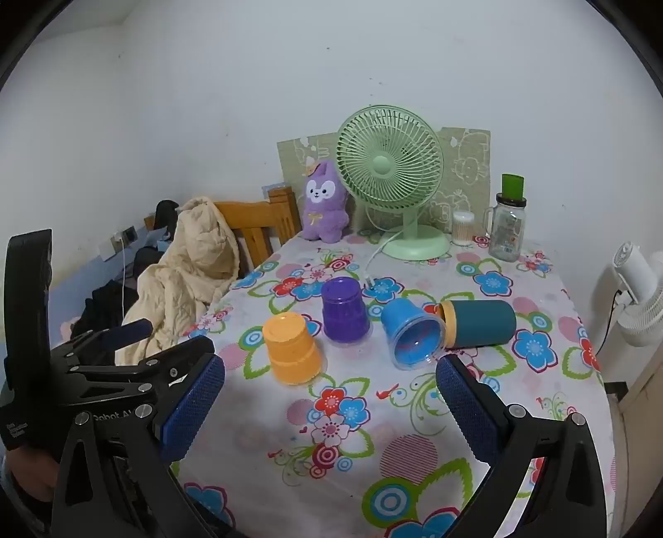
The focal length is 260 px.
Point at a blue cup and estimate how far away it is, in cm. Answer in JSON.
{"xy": [415, 333], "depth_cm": 32.6}
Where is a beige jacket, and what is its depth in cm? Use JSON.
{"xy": [197, 271], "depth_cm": 81.5}
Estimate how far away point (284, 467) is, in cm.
21.2
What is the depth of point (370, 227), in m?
0.721
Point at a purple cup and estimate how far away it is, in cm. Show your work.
Position in the image: (346, 324)
Opposite edges: (334, 278), (351, 343)
Span in pixels = √((351 - 334)² + (343 - 278)²) = 67 px
Physical span ≈ 9.3 cm
Depth = focal length × physical span / span in pixels = 260 × 9.3 / 67 = 36.1 cm
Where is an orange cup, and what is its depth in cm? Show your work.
Position in the image: (295, 357)
Opposite edges: (268, 354), (314, 342)
Span in pixels = √((314 - 268)² + (354 - 342)²) = 48 px
Physical span ≈ 5.7 cm
Depth = focal length × physical span / span in pixels = 260 × 5.7 / 48 = 30.9 cm
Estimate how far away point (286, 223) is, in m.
0.767
